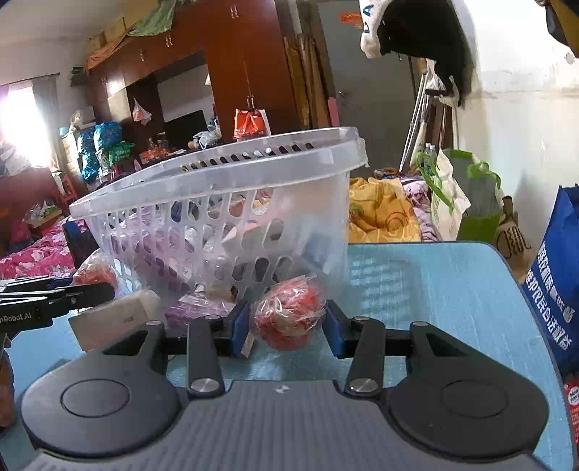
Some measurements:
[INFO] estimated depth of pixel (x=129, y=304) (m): 0.171
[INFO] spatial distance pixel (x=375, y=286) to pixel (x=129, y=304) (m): 0.201
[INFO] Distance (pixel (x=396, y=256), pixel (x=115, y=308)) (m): 0.257
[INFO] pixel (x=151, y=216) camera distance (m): 0.187
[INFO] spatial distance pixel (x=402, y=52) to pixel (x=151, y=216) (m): 1.190
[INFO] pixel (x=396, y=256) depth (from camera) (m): 0.258
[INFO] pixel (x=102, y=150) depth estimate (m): 2.468
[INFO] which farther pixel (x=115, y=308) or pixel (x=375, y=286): pixel (x=375, y=286)
